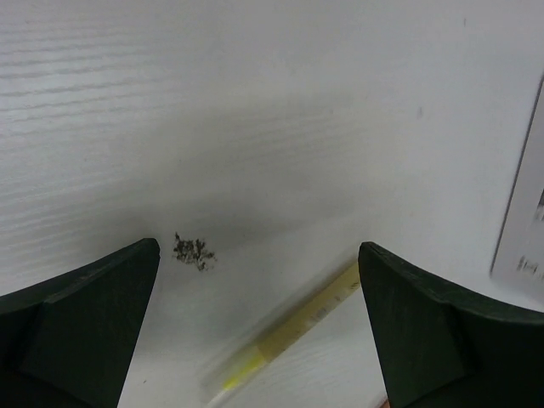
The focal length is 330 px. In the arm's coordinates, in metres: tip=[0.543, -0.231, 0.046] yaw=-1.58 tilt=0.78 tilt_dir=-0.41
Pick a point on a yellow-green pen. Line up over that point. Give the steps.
Yellow-green pen: pixel (274, 340)
Where the gripper would land: (248, 240)
Error right in the picture ≈ 0.016 m
Error up in the picture ≈ -0.058 m
Picture right, in the arm's axes = (cos(yaw), sin(yaw)) = (cos(-1.58), sin(-1.58)) = (-0.009, -1.000)
Picture up, in the arm's axes = (-sin(yaw), cos(yaw)) = (1.000, -0.009)
Move = error right × picture right + error up × picture up = 0.016 × (-0.009, -1.000) + (-0.058) × (1.000, -0.009) = (-0.058, -0.015) m
Target = tip + move = (0.543, -0.231) + (-0.058, -0.015) = (0.485, -0.246) m
Length of the move = √((-0.058)² + (-0.015)²) = 0.060 m
Lined up to begin with (within 0.02 m)? 0.060 ≥ 0.02, so no
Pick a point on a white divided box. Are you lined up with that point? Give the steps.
White divided box: pixel (518, 263)
Where the gripper would land: (248, 240)
Error right in the picture ≈ 0.164 m
Error up in the picture ≈ -0.024 m
Picture right, in the arm's axes = (cos(yaw), sin(yaw)) = (cos(-1.58), sin(-1.58)) = (-0.009, -1.000)
Picture up, in the arm's axes = (-sin(yaw), cos(yaw)) = (1.000, -0.009)
Move = error right × picture right + error up × picture up = 0.164 × (-0.009, -1.000) + (-0.024) × (1.000, -0.009) = (-0.025, -0.164) m
Target = tip + move = (0.543, -0.231) + (-0.025, -0.164) = (0.518, -0.395) m
Length of the move = √((-0.025)² + (-0.164)²) = 0.166 m
Lined up (within 0.02 m)? 0.166 ≥ 0.02, so no
